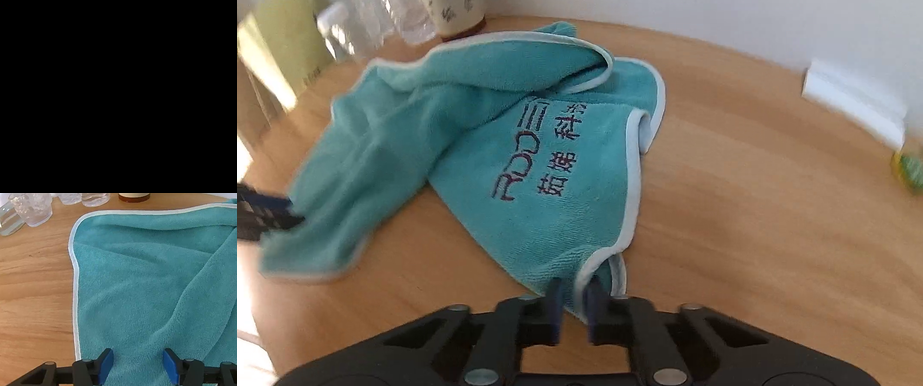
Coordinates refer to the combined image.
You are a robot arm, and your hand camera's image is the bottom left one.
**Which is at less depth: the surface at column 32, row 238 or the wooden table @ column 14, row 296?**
the wooden table @ column 14, row 296

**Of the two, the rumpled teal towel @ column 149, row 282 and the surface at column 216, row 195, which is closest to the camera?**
the rumpled teal towel @ column 149, row 282

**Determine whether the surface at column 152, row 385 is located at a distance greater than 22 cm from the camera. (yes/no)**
no

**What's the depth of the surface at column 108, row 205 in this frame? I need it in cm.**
about 31.6 cm

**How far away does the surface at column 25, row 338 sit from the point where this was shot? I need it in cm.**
about 18.4 cm

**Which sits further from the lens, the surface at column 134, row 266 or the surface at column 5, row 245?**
the surface at column 5, row 245

